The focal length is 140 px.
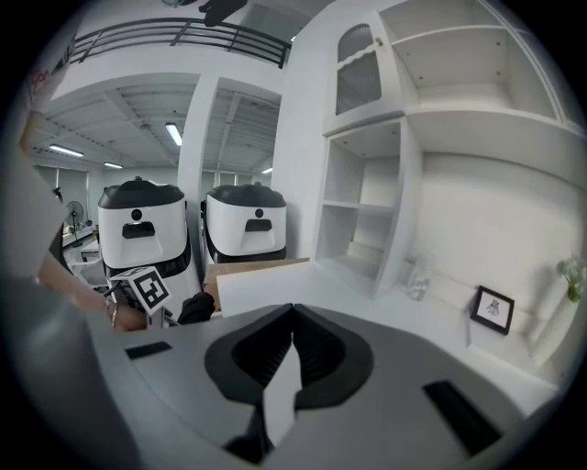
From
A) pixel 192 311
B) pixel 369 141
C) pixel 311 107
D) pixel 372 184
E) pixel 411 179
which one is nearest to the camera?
pixel 192 311

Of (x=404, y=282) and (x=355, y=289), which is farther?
(x=404, y=282)

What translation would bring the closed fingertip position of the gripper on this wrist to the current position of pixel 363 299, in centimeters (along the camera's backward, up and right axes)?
(-24.2, -12.8, 19.9)

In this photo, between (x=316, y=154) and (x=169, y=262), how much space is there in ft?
3.697

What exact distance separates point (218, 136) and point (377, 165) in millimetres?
3745

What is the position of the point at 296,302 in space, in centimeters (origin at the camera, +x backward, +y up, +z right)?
(-32.7, -16.8, 0.1)

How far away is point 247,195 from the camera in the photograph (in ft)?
2.423

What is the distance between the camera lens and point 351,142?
427 mm

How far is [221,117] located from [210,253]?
8.919ft

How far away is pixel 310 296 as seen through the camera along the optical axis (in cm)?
35.5

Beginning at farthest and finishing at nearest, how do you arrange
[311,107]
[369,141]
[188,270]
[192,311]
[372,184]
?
[311,107]
[188,270]
[372,184]
[369,141]
[192,311]

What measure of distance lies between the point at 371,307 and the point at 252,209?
720 millimetres

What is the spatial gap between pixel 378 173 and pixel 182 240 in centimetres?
107.4

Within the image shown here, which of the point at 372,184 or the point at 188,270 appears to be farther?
the point at 188,270

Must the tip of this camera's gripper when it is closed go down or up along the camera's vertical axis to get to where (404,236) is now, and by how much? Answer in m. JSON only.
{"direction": "up", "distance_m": 0.052}

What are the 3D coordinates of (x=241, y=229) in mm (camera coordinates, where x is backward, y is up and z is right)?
(-749, 39, -309)

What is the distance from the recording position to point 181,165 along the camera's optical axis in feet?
3.297

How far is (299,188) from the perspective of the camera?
3.510 feet

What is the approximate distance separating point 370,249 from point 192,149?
5.485 feet

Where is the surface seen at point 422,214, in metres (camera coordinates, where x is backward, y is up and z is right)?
(-0.399, 0.079, 0.464)

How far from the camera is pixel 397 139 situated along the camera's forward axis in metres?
0.318

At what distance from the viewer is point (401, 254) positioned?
37.7 centimetres

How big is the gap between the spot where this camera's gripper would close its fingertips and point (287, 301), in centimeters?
24.9

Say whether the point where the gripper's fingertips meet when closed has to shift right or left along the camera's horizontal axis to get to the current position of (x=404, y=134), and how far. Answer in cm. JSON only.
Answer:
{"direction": "right", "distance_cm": 27.3}

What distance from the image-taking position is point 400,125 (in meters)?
0.241

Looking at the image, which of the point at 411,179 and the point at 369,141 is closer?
the point at 411,179

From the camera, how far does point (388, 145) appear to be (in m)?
0.377
